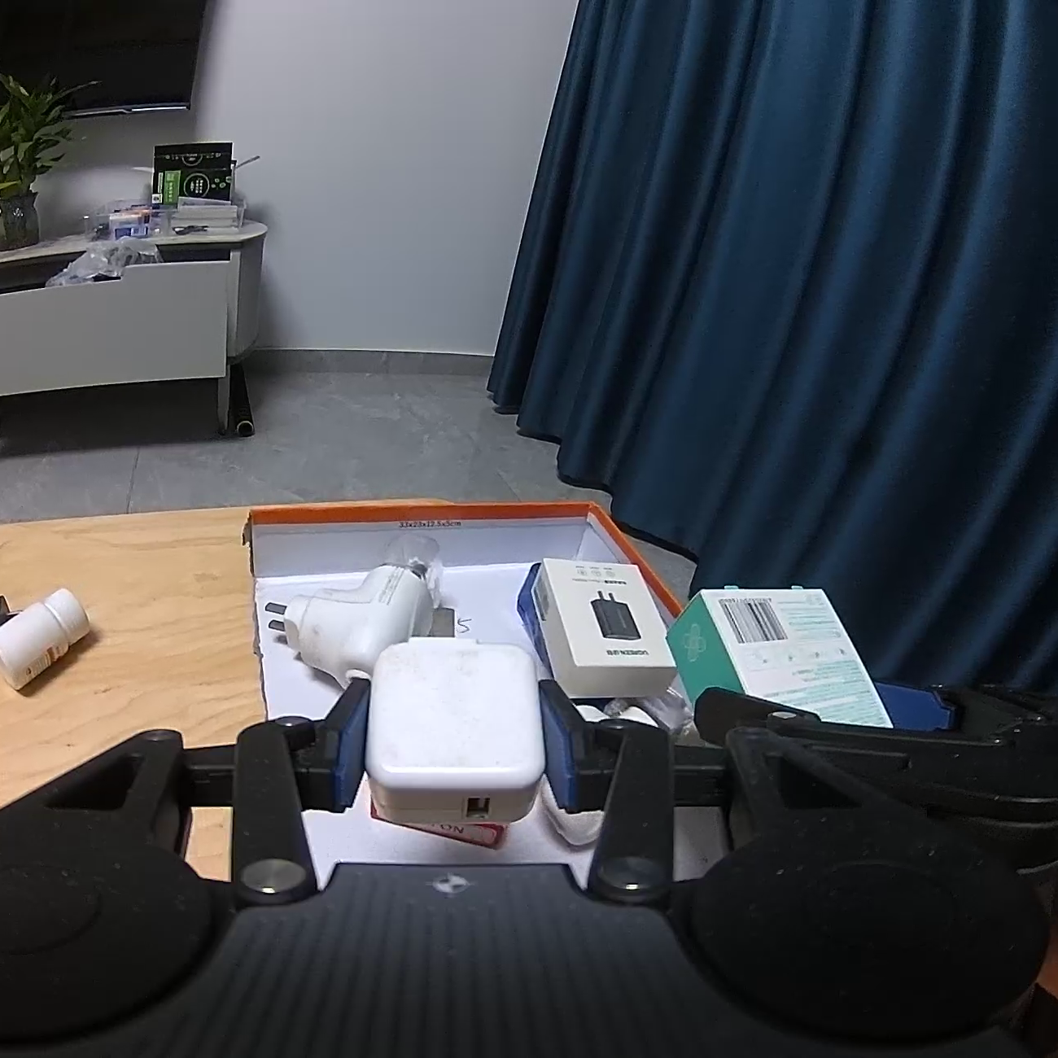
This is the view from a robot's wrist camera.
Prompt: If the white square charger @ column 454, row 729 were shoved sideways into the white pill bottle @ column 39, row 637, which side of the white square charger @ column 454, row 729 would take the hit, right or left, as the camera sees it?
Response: Left

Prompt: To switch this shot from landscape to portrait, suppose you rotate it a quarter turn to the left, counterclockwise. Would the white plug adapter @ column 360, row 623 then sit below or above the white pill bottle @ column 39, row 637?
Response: Above

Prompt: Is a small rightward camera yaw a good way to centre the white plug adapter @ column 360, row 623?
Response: No

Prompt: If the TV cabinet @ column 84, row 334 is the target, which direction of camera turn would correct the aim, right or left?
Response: Left

